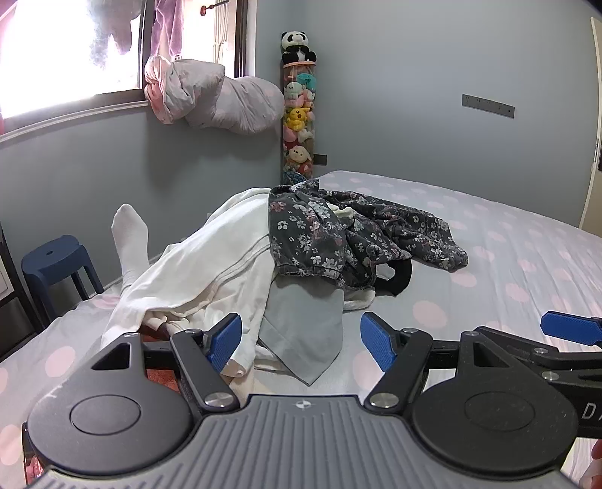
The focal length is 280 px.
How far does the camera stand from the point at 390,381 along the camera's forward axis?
6.6 cm

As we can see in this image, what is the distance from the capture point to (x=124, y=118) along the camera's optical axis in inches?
40.81

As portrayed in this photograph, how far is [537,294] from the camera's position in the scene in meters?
0.466

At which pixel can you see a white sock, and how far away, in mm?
(130, 233), 386 mm

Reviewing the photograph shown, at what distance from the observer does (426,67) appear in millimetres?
1606

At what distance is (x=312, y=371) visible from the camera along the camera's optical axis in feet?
1.084

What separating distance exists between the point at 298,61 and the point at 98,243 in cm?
191.9

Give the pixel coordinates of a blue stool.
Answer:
[57,263]

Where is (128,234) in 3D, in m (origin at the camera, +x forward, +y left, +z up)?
(0.386, 0.287, 0.021)

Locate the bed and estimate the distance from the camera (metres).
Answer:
(508, 263), 0.595 metres

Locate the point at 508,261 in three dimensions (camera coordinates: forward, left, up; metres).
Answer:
(0.604, -0.548, -0.038)

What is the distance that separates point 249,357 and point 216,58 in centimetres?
224.2

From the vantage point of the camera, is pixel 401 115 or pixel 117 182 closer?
pixel 117 182

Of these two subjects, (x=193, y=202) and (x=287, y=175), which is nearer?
(x=193, y=202)

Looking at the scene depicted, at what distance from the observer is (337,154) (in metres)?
2.240

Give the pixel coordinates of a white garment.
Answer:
(211, 263)

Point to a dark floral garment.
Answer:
(339, 237)

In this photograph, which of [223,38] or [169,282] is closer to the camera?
[169,282]

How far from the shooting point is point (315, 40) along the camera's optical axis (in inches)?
73.85

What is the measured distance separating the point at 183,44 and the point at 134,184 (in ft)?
3.979

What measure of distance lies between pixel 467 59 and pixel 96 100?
233.2 centimetres

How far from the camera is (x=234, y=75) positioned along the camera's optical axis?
178.3 centimetres

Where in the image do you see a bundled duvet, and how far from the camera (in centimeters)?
(215, 98), 129.1 centimeters
